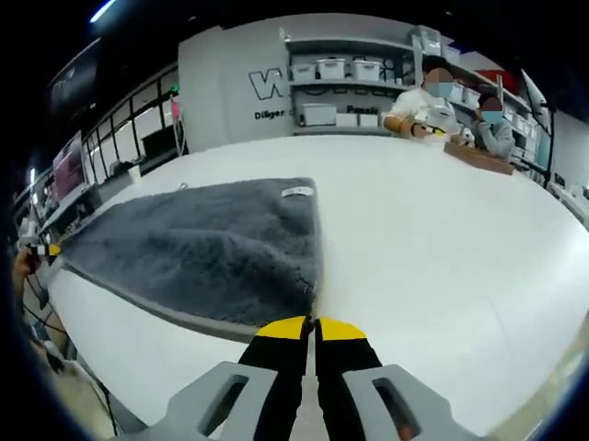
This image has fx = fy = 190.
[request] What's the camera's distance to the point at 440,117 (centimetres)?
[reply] 81.6 centimeters
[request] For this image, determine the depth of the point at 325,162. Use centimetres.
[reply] 50.7 centimeters
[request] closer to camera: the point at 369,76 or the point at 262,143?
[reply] the point at 262,143
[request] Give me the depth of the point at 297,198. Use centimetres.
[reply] 29.7 centimeters
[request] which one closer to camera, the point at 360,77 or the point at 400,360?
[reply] the point at 400,360
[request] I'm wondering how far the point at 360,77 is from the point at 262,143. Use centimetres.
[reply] 156.5 centimeters
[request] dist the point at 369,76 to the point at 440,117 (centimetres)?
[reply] 119.4 centimeters
